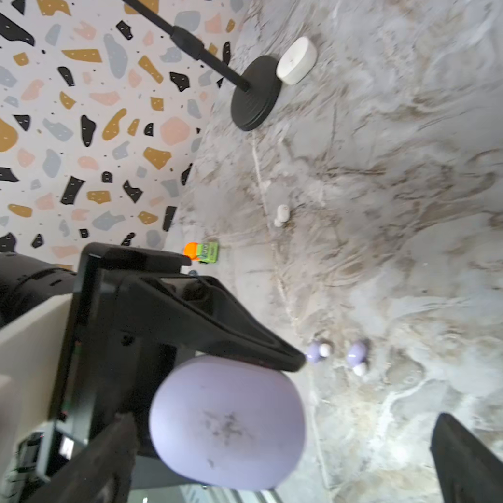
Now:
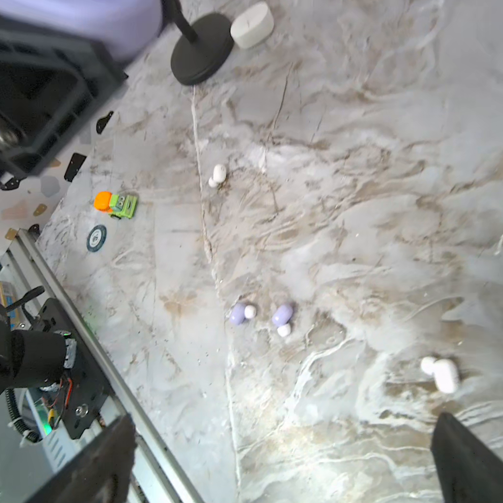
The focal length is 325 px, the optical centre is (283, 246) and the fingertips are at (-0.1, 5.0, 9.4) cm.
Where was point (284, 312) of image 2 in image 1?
[358, 350]
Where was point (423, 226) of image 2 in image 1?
[501, 248]
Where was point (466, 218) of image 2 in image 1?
out of view
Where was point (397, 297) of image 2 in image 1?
[477, 332]
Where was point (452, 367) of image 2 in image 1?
out of view
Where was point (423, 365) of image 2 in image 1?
out of view
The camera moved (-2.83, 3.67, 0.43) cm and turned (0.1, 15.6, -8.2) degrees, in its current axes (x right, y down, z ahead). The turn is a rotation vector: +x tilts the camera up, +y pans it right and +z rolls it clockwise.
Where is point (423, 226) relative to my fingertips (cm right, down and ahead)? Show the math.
In image 1: (501, 248)
Lens distortion: small
Corrected for the turn = (501, 248) rotated by (-0.1, -15.6, 8.2) degrees = (388, 270)
Shift in y = 270 − 226 = 44 px
Pixels from centre = 270 − 246 = 24 px
Depth = (focal length × move down − pixels from centre × move ahead) ÷ shift = (325 × 3.67 − 24 × 0.43) ÷ 44 = (1192.75 − 10.32) ÷ 44 = 1182.43 ÷ 44 = 26.9 cm
Right of the camera = (x − centre x) × depth ÷ focal length = (423 − 283) × 26.9 ÷ 325 = 11.6 cm
Down from the camera = (y − centre y) × depth ÷ focal length = (226 − 246) × 26.9 ÷ 325 = -1.7 cm
Offset = (right, down, depth) − fingertips = (11.6, -1.7, 26.9) − (-0.1, 5.0, 9.4) = (11.7, -6.7, 17.5) cm
Between the fingers? no
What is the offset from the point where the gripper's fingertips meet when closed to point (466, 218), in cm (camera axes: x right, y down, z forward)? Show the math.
In image 1: out of view, so can't triangulate
Depth by eye ≈ 26.2 cm
Right of the camera = (x − centre x) × depth ÷ focal length = (466 − 283) × 26.2 ÷ 325 = 14.8 cm
Down from the camera = (y − centre y) × depth ÷ focal length = (218 − 246) × 26.2 ÷ 325 = -2.3 cm
Offset = (right, down, depth) − fingertips = (14.8, -2.3, 26.2) − (-0.1, 5.0, 9.4) = (14.9, -7.3, 16.8) cm
Between the fingers? no
